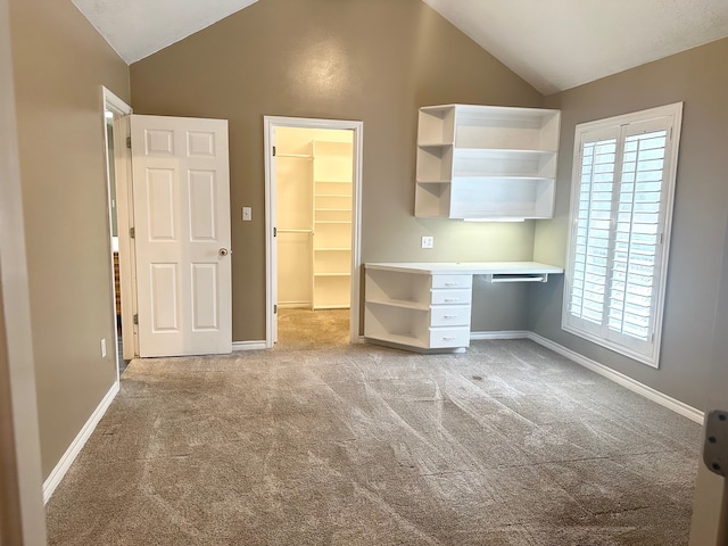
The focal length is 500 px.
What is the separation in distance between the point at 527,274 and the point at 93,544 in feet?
12.7

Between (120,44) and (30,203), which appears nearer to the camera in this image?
(30,203)

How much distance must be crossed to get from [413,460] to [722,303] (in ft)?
7.64

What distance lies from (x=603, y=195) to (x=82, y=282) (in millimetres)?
3853

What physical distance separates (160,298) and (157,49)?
208 cm

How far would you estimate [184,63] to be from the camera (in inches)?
166

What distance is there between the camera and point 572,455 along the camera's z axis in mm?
2801

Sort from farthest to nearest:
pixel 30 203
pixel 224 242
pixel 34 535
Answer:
pixel 224 242, pixel 30 203, pixel 34 535

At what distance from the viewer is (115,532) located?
6.85 feet

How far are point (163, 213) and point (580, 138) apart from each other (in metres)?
3.67

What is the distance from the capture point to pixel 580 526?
2186 mm

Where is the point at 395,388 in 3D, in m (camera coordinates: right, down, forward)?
(0.24, 0.87, 3.76)

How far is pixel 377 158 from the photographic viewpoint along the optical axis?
4711mm

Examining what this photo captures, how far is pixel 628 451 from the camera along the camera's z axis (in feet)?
9.44

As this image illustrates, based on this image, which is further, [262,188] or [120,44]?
[262,188]

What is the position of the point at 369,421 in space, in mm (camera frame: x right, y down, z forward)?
(33, 950, 3180)

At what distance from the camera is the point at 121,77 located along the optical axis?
3893 mm

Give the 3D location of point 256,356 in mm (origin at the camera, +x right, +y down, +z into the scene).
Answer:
(-962, 749, 4449)

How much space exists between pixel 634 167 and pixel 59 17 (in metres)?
3.83

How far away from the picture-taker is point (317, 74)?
177 inches

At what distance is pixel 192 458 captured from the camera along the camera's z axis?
2.69 m

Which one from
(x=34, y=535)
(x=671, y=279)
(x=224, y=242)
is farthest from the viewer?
(x=224, y=242)

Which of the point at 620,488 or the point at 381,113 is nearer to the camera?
the point at 620,488
